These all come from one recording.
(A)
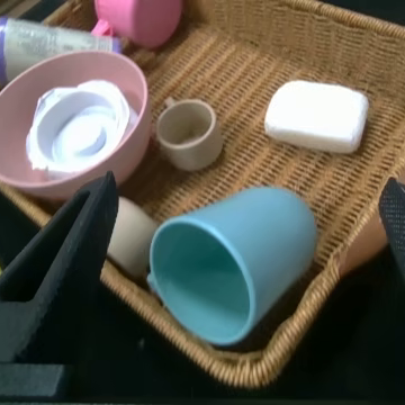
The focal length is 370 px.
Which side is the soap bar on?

right

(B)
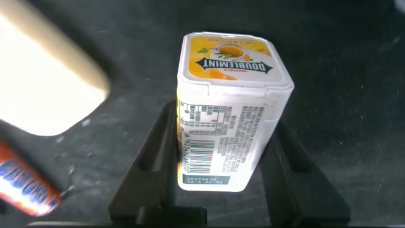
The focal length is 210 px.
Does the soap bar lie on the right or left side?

left

